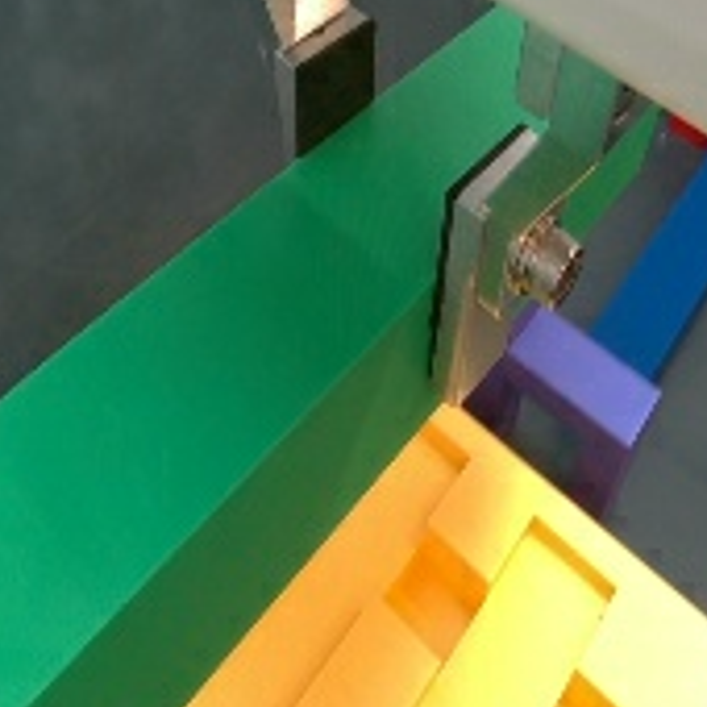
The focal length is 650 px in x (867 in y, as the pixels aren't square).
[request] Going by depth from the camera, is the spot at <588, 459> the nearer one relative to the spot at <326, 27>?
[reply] Nope.
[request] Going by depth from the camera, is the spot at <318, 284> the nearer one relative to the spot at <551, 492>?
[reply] Yep.
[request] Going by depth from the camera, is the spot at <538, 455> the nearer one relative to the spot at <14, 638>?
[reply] Nope.
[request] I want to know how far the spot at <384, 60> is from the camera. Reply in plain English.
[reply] From the lens, the spot at <384, 60> is about 481mm away.
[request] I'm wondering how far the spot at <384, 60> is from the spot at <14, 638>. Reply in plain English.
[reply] The vector from the spot at <14, 638> to the spot at <384, 60> has a length of 444mm.
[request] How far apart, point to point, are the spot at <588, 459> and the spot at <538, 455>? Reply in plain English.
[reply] The real-world distance between the spot at <588, 459> and the spot at <538, 455> is approximately 58mm.
